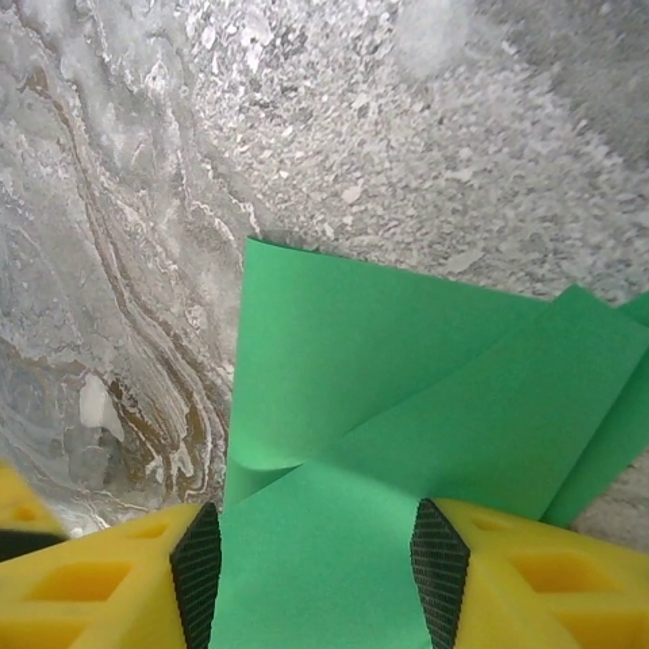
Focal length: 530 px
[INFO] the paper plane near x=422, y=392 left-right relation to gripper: right
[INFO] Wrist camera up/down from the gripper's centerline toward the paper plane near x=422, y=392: up
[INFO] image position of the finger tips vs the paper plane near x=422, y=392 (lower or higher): lower
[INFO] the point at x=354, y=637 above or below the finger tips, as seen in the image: below
